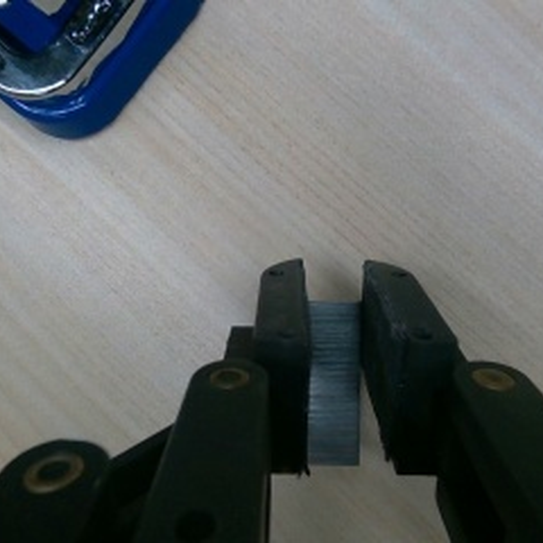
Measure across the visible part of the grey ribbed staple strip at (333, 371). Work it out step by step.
Actual size ≈ 3.4 cm
Edges: (333, 304), (333, 464)
Apparent size = 464 - 304 = 160 px
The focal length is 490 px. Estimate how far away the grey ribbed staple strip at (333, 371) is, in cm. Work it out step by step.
Depth = focal length × actual size / apparent size = 490 × 3.4 / 160 = 10.4 cm
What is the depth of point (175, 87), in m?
0.120
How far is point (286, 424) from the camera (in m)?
0.077
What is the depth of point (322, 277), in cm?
11.8
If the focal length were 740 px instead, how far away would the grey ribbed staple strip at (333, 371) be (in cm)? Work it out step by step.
Depth = focal length × actual size / apparent size = 740 × 3.4 / 160 = 15.7 cm
